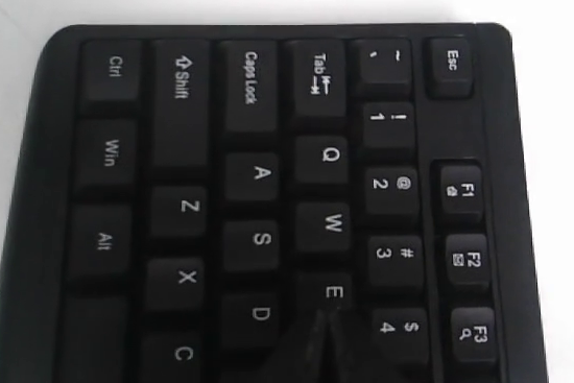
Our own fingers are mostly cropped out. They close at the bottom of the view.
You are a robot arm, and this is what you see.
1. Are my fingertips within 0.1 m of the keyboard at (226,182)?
yes
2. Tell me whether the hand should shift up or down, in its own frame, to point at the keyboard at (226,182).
up
